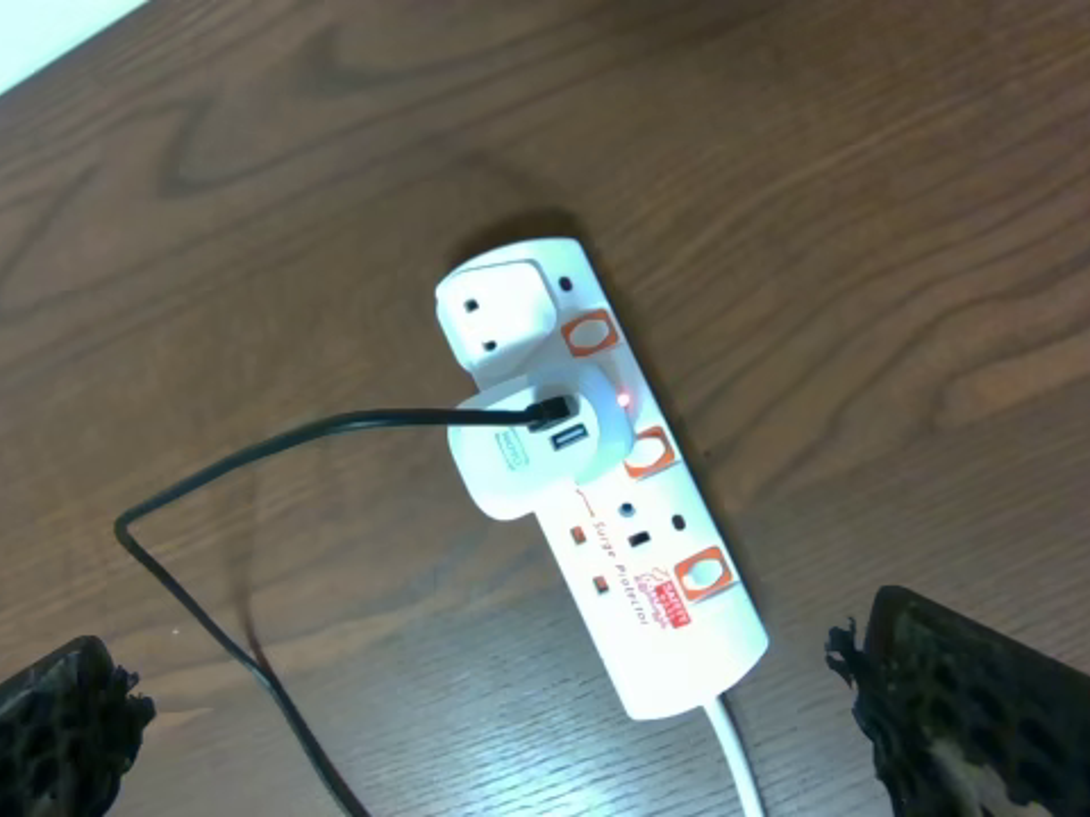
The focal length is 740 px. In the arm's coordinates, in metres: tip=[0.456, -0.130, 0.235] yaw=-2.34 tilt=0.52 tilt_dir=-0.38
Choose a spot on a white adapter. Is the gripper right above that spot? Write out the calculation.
White adapter: pixel (589, 473)
Going straight down, the gripper lands at: (578, 516)
Error right in the image ~ 0.006 m
Error up in the image ~ 0.020 m
Image right, in the arm's axes = (cos(yaw), sin(yaw)) = (cos(-2.34), sin(-2.34)) = (-0.696, -0.718)
Image up, in the arm's axes = (-sin(yaw), cos(yaw)) = (0.718, -0.696)
Move = error right * image right + error up * image up = 0.006 * (-0.696, -0.718) + 0.020 * (0.718, -0.696) = (0.010, -0.018) m
Goal = tip + move = (0.456, -0.130) + (0.010, -0.018) = (0.466, -0.148) m
Length of the move = sqrt(0.010**2 + (-0.018)**2) = 0.021 m
Lined up (within 0.02 m)? 0.021 >= 0.02, so no
